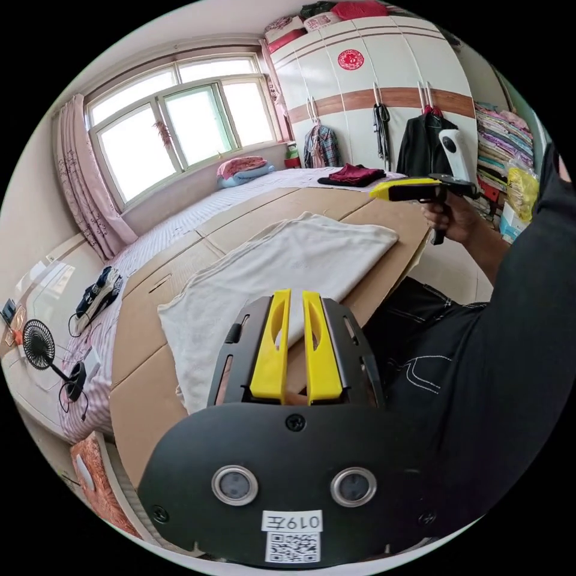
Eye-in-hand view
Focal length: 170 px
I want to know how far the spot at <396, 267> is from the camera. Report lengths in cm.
Close to 42.4 centimetres.
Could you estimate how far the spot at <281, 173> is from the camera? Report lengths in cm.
216.3 centimetres.
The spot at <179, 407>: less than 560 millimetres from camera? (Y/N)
Y
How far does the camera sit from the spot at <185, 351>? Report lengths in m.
0.356 metres from the camera.
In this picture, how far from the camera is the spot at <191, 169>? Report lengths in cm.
The depth is 227.7 centimetres.
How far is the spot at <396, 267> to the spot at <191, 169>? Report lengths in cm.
Close to 355.3 centimetres.
